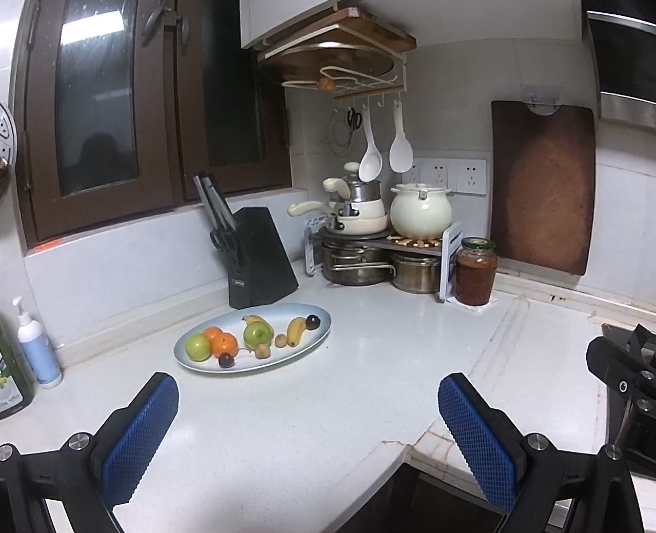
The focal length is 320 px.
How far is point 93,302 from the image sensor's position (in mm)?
526

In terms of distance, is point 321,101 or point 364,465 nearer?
point 364,465

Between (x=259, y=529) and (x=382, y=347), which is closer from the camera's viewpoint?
(x=259, y=529)

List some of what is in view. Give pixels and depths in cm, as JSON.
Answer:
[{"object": "white counter", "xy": [292, 430], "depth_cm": 36.8}, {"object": "oval plate", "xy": [312, 342], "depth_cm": 55.0}]

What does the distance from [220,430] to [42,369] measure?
39.4 centimetres

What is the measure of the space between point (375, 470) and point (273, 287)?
519mm

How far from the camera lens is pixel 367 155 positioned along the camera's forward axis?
0.797m

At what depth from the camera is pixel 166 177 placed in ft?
2.051

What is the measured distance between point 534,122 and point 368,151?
1.446 ft

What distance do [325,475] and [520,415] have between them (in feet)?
0.917

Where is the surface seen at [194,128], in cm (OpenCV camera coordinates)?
(-33.0, -35.5, 69.2)

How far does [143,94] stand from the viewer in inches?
21.26

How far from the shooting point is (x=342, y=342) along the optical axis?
575 millimetres

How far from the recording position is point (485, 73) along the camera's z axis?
61.6 cm

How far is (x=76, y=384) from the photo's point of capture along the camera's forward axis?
427 mm

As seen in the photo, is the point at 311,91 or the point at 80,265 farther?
the point at 311,91

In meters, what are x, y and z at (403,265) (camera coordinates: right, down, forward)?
(0.187, -0.002, 0.761)

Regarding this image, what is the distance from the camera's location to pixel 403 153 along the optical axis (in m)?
0.741
